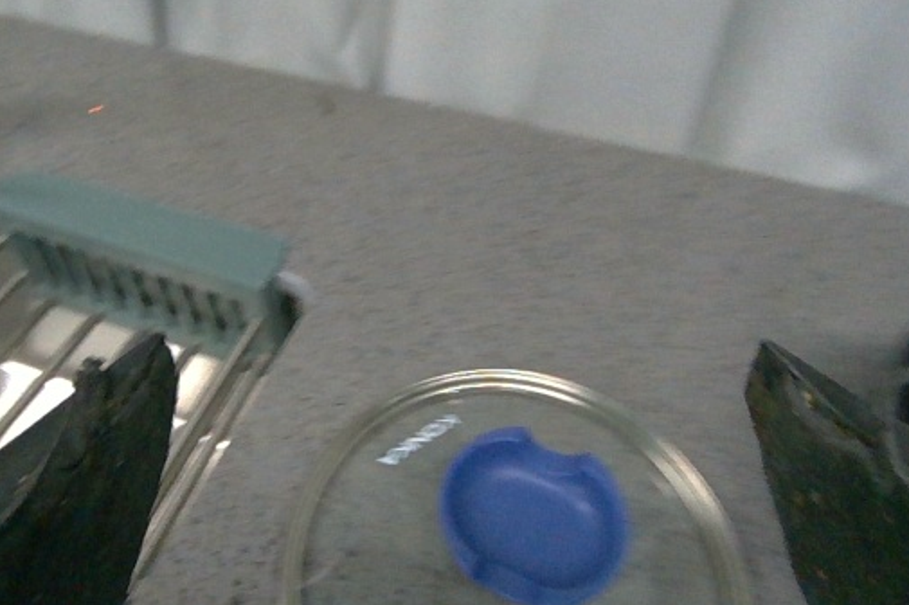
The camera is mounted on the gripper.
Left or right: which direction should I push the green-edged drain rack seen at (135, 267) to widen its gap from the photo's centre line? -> left
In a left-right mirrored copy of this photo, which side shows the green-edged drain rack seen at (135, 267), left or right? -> right
